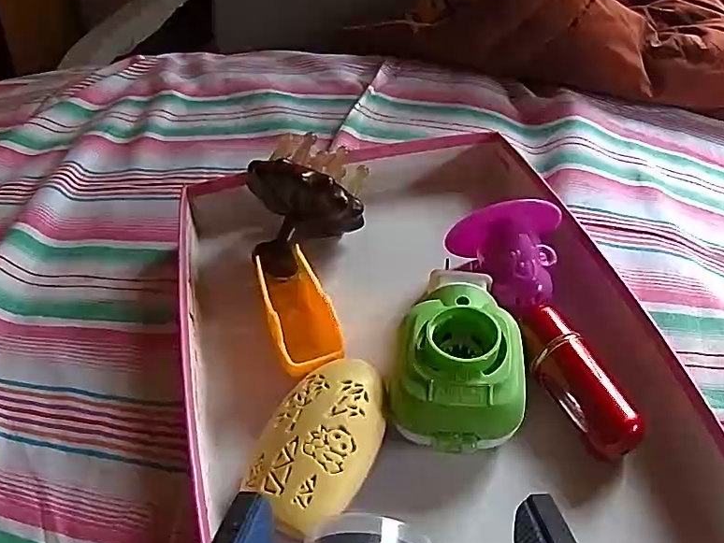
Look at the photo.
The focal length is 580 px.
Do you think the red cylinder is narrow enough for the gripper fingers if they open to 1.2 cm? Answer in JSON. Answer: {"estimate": false}
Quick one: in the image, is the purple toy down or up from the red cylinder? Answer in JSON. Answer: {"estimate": "up"}
